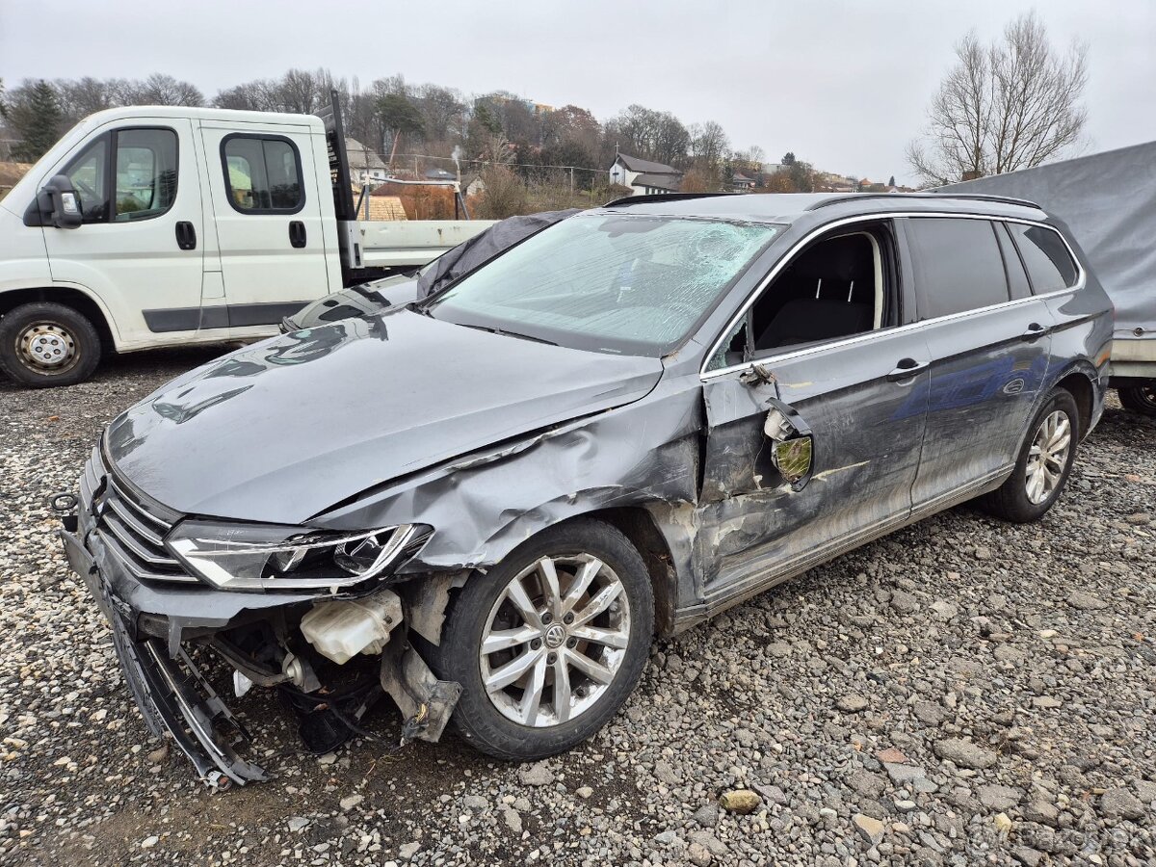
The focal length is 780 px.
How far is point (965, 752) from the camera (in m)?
2.600
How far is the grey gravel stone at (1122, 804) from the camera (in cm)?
237.9
